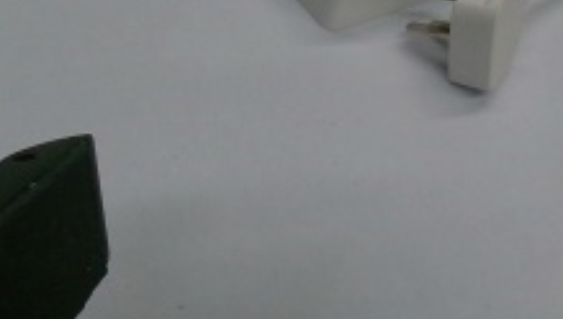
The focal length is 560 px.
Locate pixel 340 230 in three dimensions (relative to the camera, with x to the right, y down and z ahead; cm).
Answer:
(1.7, 2.0, 16.0)

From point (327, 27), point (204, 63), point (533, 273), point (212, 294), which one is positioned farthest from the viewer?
point (327, 27)

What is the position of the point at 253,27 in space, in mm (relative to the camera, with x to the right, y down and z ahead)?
(-10, -48, 202)

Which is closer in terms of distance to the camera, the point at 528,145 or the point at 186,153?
the point at 186,153

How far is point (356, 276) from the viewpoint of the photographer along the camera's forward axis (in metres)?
0.15

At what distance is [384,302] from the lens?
14.9 cm

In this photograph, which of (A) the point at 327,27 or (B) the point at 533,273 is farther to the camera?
(A) the point at 327,27

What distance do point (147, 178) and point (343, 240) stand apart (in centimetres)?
5.7

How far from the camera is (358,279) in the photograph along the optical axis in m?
0.15

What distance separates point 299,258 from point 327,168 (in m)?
0.03

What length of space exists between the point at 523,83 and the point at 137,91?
0.14 m

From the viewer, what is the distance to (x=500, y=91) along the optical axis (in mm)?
208

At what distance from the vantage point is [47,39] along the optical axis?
18.0cm

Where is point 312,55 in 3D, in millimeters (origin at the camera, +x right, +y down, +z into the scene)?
(11, -37, 200)

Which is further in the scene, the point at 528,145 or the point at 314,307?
the point at 528,145

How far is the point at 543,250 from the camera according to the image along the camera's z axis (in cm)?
16.8

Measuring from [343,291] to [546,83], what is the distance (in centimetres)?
13.2

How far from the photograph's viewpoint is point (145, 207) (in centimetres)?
15.3

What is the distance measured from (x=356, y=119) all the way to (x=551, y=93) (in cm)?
8.9

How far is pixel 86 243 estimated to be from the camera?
0.287ft

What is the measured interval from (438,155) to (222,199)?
7.4cm

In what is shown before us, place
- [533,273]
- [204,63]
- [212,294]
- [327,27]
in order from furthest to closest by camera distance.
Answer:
[327,27]
[204,63]
[533,273]
[212,294]

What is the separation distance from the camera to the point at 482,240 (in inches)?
6.54
